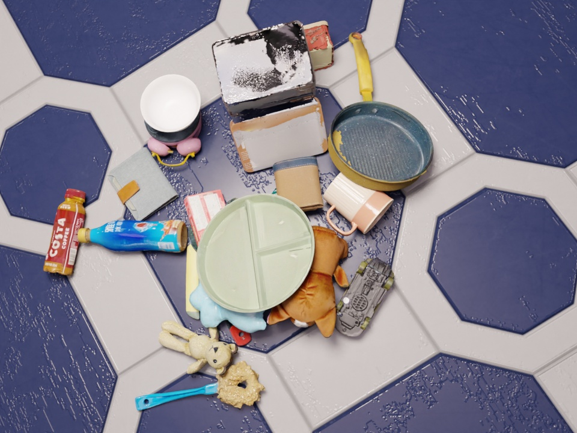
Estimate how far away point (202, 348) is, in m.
1.013
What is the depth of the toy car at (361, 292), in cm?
103.1
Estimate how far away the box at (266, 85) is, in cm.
104.6
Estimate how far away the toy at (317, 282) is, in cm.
101.6
